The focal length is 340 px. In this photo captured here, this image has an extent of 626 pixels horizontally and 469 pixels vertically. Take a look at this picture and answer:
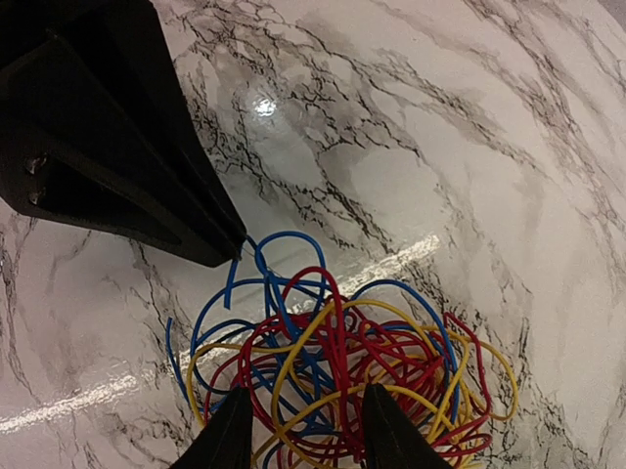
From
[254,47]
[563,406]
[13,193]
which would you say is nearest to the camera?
[13,193]

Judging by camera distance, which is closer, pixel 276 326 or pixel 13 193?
pixel 13 193

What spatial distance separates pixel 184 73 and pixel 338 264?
0.156 meters

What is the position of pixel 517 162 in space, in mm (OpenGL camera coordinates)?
(124, 40, -167)

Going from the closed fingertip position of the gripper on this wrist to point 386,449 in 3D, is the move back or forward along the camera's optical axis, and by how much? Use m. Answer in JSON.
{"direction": "back", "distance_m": 0.027}

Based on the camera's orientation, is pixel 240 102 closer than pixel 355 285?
No

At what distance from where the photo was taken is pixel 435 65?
7.34 inches

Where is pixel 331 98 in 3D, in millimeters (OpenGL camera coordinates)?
(15, 76, -182)

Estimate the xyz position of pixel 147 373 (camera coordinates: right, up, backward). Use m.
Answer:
(-0.080, -0.072, -0.148)

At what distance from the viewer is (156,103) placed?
0.076 metres

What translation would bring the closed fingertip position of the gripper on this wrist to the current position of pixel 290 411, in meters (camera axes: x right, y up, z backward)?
(-0.007, -0.029, -0.044)

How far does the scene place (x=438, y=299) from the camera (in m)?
0.151

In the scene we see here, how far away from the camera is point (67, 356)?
0.497 feet

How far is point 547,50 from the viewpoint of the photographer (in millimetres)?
190

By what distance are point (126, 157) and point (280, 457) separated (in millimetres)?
139

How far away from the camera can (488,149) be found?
0.170 metres

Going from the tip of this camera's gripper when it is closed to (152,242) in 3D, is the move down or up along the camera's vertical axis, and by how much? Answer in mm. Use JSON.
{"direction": "up", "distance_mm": 48}

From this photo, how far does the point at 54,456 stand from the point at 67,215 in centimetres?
17.2

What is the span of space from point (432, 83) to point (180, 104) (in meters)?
0.160

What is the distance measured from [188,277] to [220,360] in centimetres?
4.3

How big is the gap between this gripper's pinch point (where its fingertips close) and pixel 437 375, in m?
0.054

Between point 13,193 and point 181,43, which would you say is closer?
point 13,193

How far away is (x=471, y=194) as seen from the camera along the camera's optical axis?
16.4 centimetres

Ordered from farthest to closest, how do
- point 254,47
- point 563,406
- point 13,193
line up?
1. point 254,47
2. point 563,406
3. point 13,193

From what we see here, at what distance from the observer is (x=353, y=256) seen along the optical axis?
159 millimetres

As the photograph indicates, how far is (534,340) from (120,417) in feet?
0.728

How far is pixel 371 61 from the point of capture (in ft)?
0.619
